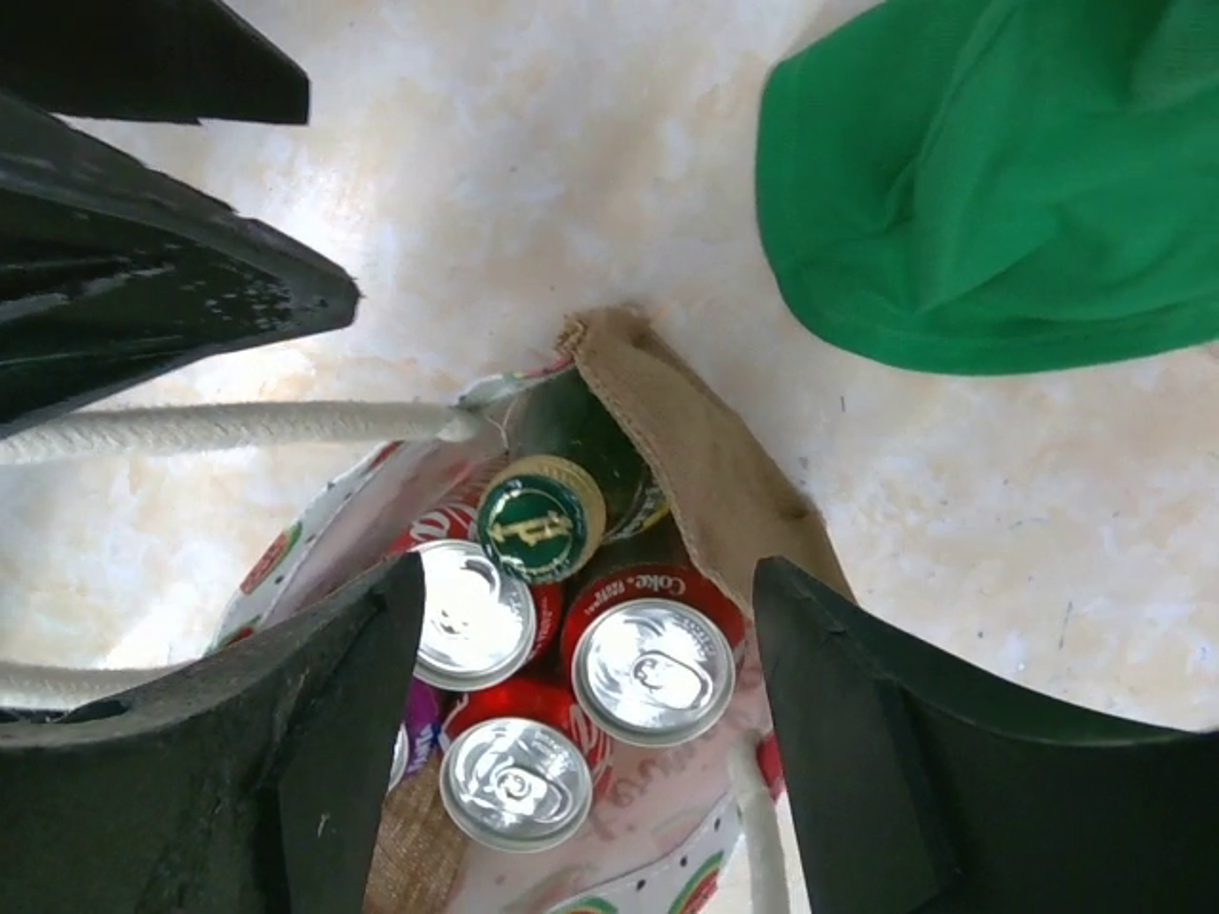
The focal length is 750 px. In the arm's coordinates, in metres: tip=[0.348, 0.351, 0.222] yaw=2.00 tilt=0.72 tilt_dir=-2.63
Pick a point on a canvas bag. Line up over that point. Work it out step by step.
Canvas bag: at (705, 478)
Where the gripper would land: (595, 545)
Offset right in the image ≈ 0.029 m
Offset up in the image ≈ 0.002 m
Image right, in the arm's axes = (cos(yaw), sin(yaw)) = (cos(2.00), sin(2.00)) = (-0.416, 0.909)
Image up, in the arm's axes = (-sin(yaw), cos(yaw)) = (-0.909, -0.416)
Move = offset right × image right + offset up × image up = 0.029 × (-0.416, 0.909) + 0.002 × (-0.909, -0.416) = (-0.014, 0.026) m
Target = tip + move = (0.348, 0.351) + (-0.014, 0.026) = (0.334, 0.377) m
Length of the move = √((-0.014)² + 0.026²) = 0.030 m
Lined up already (within 0.02 m)? 0.030 ≥ 0.02, so no
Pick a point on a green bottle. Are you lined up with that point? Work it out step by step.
Green bottle: at (543, 520)
Where the gripper would land: (595, 545)
Offset right in the image ≈ -0.011 m
Offset up in the image ≈ 0.005 m
Image right, in the arm's axes = (cos(yaw), sin(yaw)) = (cos(2.00), sin(2.00)) = (-0.416, 0.909)
Image up, in the arm's axes = (-sin(yaw), cos(yaw)) = (-0.909, -0.416)
Move = offset right × image right + offset up × image up = -0.011 × (-0.416, 0.909) + 0.005 × (-0.909, -0.416) = (0.000, -0.012) m
Target = tip + move = (0.348, 0.351) + (0.000, -0.012) = (0.348, 0.339) m
Length of the move = √(0.000² + (-0.012)²) = 0.012 m
Lined up (within 0.02 m)? 0.012 < 0.02, so yes
